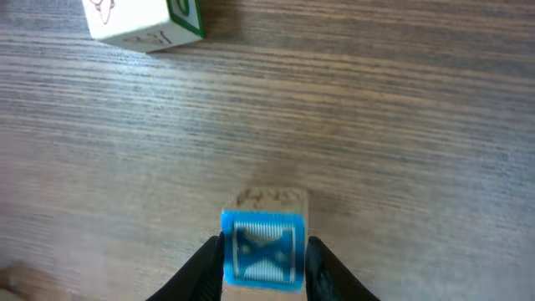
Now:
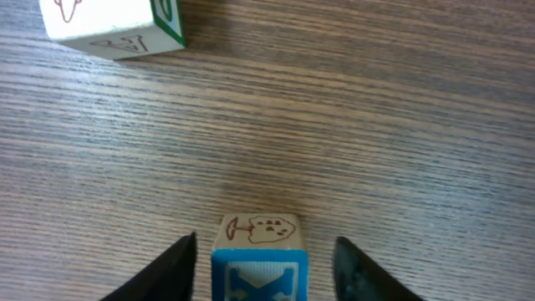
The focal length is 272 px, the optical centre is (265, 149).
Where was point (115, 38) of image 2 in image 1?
[142, 35]
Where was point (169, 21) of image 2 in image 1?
[186, 16]
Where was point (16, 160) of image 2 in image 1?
[76, 138]
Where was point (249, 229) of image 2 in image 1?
[257, 198]
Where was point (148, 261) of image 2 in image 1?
[177, 225]
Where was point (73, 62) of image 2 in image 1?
[115, 56]
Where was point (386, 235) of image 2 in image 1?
[393, 211]
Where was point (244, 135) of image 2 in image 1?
[256, 116]
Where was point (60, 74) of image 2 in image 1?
[105, 67]
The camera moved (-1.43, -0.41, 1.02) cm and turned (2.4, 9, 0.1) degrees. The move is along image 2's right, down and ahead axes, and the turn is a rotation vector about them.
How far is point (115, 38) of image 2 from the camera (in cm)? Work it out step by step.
Match in image 1: (142, 35)
Lens distortion: small
Corrected for the turn = (142, 35) rotated by (-2.4, -9, -0.1) degrees = (89, 39)
Shift in x = 89 - 115 = -26 px
Pixels from centre = 89 - 265 = -176 px
Depth = (focal length · move right - pixels from centre · move ahead) / shift = (272 · (-1.43) - (-176) · 1.02) / (-26) = (-388.96 - (-179.52)) / (-26) = -209.44 / (-26) = 8.1 cm
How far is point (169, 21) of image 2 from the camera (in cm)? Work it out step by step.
Match in image 1: (186, 16)
Lens distortion: small
Corrected for the turn = (186, 16) rotated by (-2.4, -9, -0.1) degrees = (139, 23)
Shift in x = 139 - 169 = -30 px
Pixels from centre = 139 - 265 = -126 px
Depth = (focal length · move right - pixels from centre · move ahead) / shift = (272 · (-1.43) - (-126) · 1.02) / (-30) = (-388.96 - (-128.52)) / (-30) = -260.44 / (-30) = 8.7 cm
